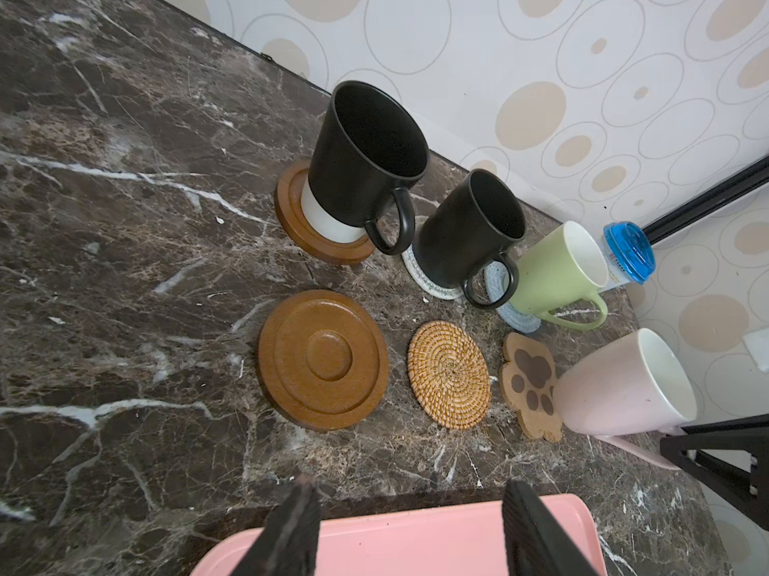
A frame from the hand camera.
**Question:** How far ahead along the tool axis is the brown disc at <320, 349> from the TCP in cm? Just the number.
**Answer:** 17.7

**Question:** sideways move needed to align with the brown paw-shaped coaster at <529, 379> in cm?
**Answer:** 14.7 to the right

**Question:** Are the gripper fingertips closer than 12 cm to the rattan coaster at <447, 366>? (Y/N)
**Answer:** N

**Question:** The brown disc at <320, 349>, left of the hand or right of it?
**Answer:** left

**Question:** How far does the TCP still need to travel forward to reach the level of the brown paw-shaped coaster at <529, 379> in cm? Just the number.
**Answer:** 27.3

